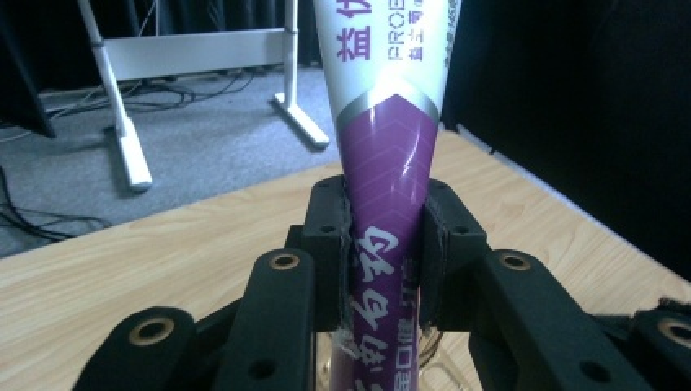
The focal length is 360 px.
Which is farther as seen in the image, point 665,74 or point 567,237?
point 665,74

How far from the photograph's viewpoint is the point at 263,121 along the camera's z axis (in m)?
1.671

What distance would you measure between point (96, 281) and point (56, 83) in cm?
184.3

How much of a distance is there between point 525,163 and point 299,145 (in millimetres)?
909

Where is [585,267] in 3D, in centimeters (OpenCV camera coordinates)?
(26.6, 8.0, 38.9)

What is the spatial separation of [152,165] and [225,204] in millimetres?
1119

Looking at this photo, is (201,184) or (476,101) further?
(476,101)

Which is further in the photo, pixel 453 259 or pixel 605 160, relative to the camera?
pixel 605 160

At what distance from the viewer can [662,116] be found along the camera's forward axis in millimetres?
932

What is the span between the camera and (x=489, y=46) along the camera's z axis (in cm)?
129.7

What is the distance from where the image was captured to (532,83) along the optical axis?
120.2 centimetres

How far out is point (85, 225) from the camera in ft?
3.580

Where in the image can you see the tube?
(390, 196)

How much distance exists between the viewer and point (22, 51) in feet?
4.960

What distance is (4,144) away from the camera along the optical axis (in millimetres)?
1323

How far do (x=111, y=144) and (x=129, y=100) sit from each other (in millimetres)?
370

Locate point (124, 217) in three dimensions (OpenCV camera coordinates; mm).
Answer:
(-712, 70, 1133)

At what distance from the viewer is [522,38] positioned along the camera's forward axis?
46.78 inches
